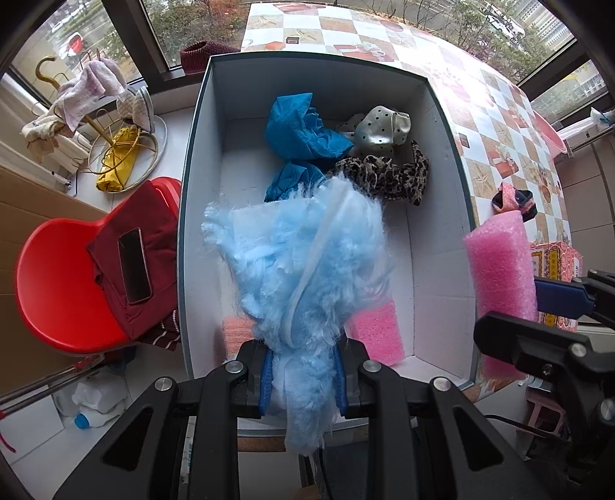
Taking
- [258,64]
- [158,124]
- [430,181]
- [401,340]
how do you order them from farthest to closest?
[158,124] → [401,340] → [430,181] → [258,64]

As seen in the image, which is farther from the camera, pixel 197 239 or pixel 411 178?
pixel 411 178

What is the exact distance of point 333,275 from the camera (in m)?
0.08

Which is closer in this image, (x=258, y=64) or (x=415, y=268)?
(x=258, y=64)

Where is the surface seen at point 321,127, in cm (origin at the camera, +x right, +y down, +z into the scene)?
(1.8, -12.4, 19.2)

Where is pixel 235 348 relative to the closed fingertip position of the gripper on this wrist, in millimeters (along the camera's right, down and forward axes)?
(-49, 29, 31)

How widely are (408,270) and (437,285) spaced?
0.149 ft

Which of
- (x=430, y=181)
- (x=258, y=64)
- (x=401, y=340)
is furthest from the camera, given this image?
(x=401, y=340)

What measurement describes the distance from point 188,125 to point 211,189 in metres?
0.88

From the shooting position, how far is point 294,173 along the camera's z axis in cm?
18.6

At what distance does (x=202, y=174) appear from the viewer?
0.16m

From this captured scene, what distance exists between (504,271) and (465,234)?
108 mm

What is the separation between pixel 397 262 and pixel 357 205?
0.18 m

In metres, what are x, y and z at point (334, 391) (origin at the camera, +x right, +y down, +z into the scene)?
(0.014, 0.053, 0.086)

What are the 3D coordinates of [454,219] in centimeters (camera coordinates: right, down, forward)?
(12.7, -3.6, 16.5)

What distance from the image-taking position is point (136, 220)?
43.7cm

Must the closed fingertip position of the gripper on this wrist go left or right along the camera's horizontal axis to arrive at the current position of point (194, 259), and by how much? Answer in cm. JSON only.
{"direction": "left", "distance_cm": 6.9}

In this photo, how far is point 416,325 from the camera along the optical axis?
0.747 feet

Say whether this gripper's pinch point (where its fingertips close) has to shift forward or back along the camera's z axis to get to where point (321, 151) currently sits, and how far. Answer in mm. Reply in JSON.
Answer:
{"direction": "forward", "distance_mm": 46}

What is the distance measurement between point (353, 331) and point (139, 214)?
50.6 centimetres

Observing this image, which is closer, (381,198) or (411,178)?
(411,178)

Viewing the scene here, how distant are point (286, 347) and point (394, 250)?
18.8 centimetres

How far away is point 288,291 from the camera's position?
7.9cm

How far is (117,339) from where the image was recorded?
37.2 cm

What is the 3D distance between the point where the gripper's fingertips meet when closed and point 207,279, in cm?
8.6

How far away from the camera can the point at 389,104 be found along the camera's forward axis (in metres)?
0.20

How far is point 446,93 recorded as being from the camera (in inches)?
10.75
